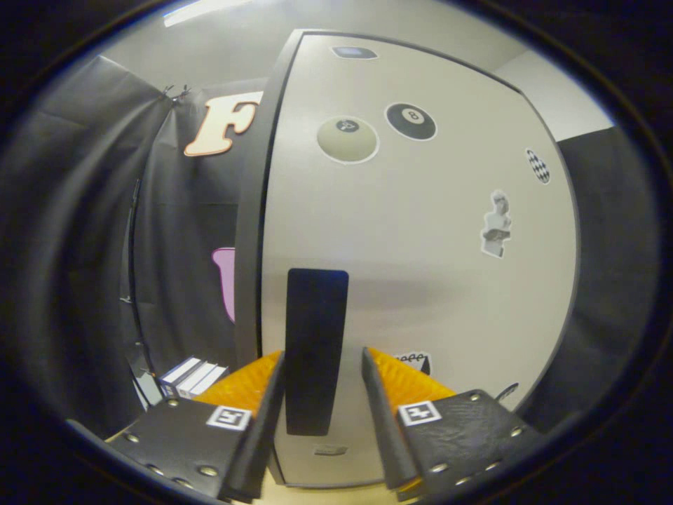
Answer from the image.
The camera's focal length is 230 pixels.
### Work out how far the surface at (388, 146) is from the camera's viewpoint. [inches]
Estimated at 5.6 inches.

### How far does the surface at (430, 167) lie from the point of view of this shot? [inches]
Somewhere near 5.7 inches.

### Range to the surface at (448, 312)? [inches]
The camera is 5.7 inches from the surface at (448, 312).

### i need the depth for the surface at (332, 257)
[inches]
5.4 inches.

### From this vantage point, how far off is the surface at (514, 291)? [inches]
Somewhere near 5.9 inches.

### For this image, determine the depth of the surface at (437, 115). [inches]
Somewhere near 5.8 inches.

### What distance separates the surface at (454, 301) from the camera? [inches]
Somewhere near 5.7 inches.

